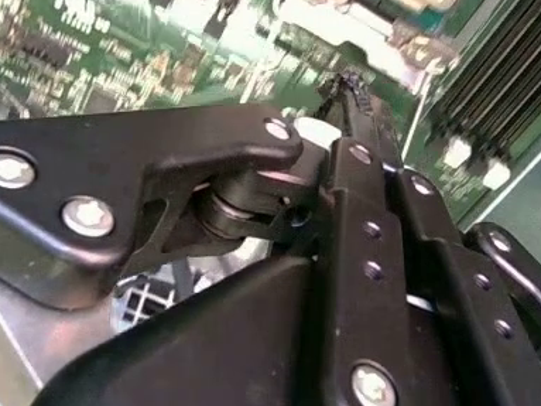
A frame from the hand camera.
Looking at this photo, is the spot at <394, 184> farther from the camera than the processor socket at <406, 38>? Reply YES or NO.
=> NO
How far is the spot at <287, 385> from me, looking through this camera? No need to be exact. Say it as you would aloud.
=> seven centimetres
In this picture, how far from the camera is the spot at <471, 399>? No need to be exact. Say it as you would aloud.
=> eight centimetres
Do you think the spot at <93, 248> or the spot at <194, 133> is closer to the camera?
=> the spot at <93, 248>
Would the spot at <33, 96> be more than 17 centimetres from the camera in this shot? Reply YES or NO.
=> YES
What is the distance between the camera and the spot at <278, 375>? No need to be exact. Say it as you would aloud.
=> seven centimetres
